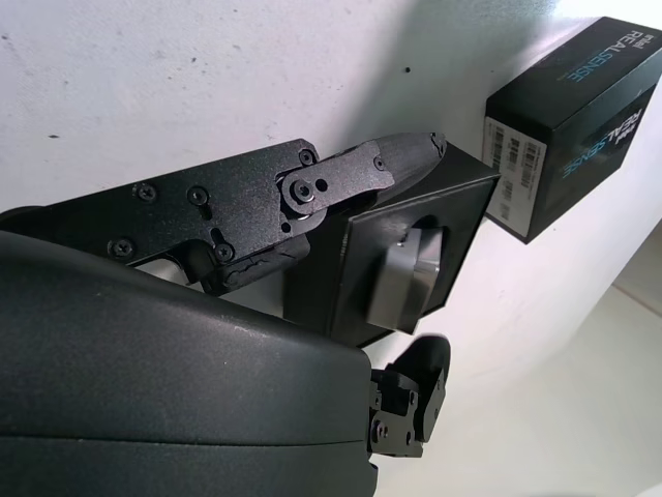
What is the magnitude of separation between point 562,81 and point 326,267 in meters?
0.149

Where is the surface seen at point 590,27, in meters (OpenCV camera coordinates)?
(0.131, -0.116, 0.211)

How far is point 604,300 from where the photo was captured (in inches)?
54.10

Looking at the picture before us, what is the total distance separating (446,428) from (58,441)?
0.675 m

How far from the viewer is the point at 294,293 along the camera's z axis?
0.188 meters

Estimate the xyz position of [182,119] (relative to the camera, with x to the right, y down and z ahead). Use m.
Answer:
(-0.048, -0.040, 0.124)

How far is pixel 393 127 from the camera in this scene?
177 mm

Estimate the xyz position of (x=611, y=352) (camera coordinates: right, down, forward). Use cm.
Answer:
(81.5, 30.8, 120.6)

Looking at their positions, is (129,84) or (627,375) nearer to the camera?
(129,84)

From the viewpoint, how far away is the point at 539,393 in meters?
1.077

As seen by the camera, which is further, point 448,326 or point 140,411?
point 448,326

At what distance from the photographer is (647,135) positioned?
0.369 m

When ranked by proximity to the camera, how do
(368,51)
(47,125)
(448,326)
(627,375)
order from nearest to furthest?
(47,125), (368,51), (448,326), (627,375)

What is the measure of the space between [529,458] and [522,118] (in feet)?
3.282

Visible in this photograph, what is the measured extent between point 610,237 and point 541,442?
68.0 cm

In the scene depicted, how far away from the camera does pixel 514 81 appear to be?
0.666 feet

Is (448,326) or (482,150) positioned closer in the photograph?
(482,150)

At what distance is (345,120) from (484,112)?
0.292 feet

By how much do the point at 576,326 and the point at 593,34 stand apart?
69.2 centimetres

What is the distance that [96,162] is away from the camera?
11.7 cm

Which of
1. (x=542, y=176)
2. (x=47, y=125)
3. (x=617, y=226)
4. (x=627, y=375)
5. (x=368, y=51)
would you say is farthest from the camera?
(x=627, y=375)

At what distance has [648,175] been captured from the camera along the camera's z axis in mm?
448

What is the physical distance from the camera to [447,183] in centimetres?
16.3
